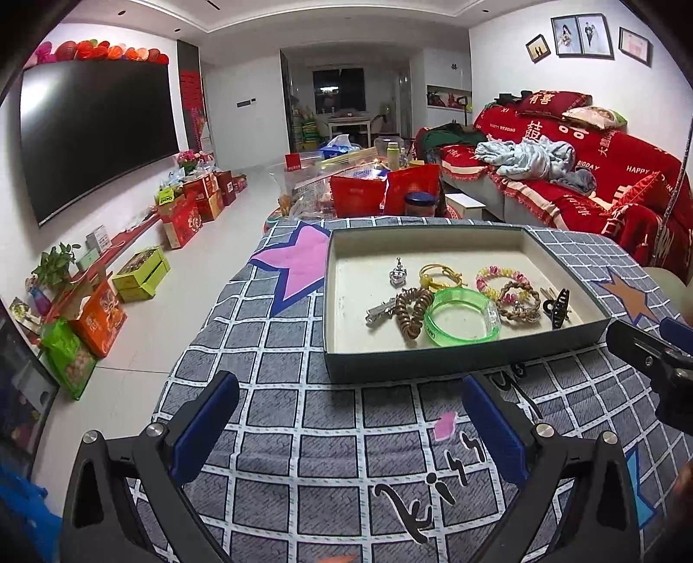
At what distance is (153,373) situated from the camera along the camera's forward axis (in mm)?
858

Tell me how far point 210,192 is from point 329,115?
152.31 inches

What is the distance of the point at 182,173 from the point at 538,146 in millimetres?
3064

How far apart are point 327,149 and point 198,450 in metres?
1.156

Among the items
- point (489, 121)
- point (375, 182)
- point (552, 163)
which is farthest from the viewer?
point (489, 121)

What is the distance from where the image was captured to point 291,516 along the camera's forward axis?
4.62 inches

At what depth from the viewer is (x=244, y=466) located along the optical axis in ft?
0.469

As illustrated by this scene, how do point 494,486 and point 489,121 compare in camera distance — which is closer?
point 494,486

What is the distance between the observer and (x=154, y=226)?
5.278 feet

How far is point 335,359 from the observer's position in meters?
0.179

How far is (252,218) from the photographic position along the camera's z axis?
6.927 ft

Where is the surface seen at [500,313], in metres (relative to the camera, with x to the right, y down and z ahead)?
(0.150, 0.017, 0.235)

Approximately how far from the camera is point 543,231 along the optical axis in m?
0.397

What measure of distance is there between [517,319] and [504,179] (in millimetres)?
1485

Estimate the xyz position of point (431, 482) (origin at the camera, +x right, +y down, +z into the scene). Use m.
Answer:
(0.051, 0.115, 0.131)

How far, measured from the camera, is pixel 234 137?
3.723 metres

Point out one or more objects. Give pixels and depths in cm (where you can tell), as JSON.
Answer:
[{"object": "shallow grey-green tray", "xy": [468, 357], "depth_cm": 18.3}, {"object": "brown braided bracelet", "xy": [520, 303]}, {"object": "yellow cord bracelet", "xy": [440, 277]}, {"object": "green bangle", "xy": [461, 318]}, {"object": "pink-yellow bead bracelet", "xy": [503, 279]}, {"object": "wall TV", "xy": [95, 134]}]

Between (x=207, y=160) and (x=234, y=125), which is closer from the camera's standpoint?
(x=207, y=160)
